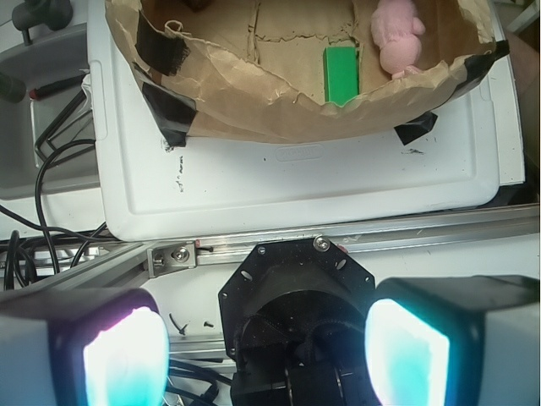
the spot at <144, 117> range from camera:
10.7 inches
